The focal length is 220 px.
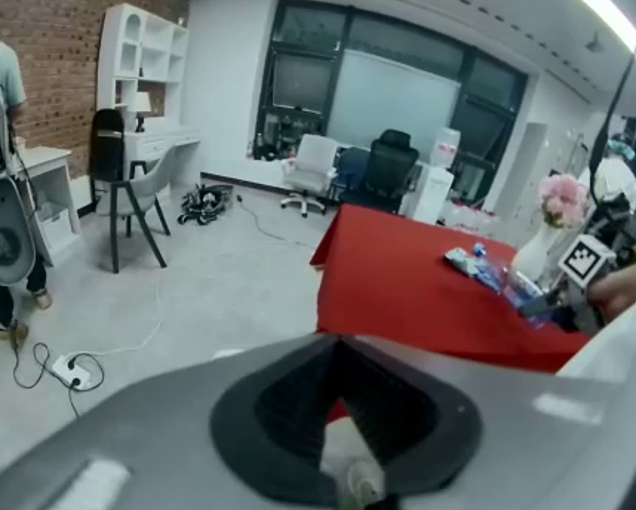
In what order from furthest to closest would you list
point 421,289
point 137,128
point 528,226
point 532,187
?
1. point 528,226
2. point 532,187
3. point 137,128
4. point 421,289

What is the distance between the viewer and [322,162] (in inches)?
98.51

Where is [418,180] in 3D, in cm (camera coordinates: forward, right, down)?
(267.8, 133.8, -97.9)

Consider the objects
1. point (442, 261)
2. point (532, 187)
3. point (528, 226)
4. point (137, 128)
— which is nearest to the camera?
point (442, 261)

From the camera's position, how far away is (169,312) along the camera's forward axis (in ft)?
3.79

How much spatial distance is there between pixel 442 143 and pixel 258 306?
8.092ft

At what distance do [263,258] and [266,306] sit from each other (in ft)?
1.58

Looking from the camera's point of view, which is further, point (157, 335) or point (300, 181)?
point (300, 181)

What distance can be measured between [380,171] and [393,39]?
1.93m

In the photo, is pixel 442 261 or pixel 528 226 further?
pixel 528 226

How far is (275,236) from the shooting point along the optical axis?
2.04m

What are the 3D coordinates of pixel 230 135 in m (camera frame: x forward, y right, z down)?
(2.535, -1.148, -1.502)

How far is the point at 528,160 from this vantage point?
204.6 cm

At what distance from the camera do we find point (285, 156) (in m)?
2.90

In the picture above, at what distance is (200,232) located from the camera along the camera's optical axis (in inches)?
72.59

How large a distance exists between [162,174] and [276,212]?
137.9 cm

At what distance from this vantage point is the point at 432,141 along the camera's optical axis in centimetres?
263.8

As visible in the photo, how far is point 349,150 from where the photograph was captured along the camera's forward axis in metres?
2.53

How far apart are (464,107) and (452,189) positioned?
1.22 metres

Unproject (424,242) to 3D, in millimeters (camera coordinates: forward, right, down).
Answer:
(685, 349, -36)

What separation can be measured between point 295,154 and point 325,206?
0.85m

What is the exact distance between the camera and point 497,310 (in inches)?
17.55

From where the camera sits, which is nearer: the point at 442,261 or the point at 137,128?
the point at 442,261
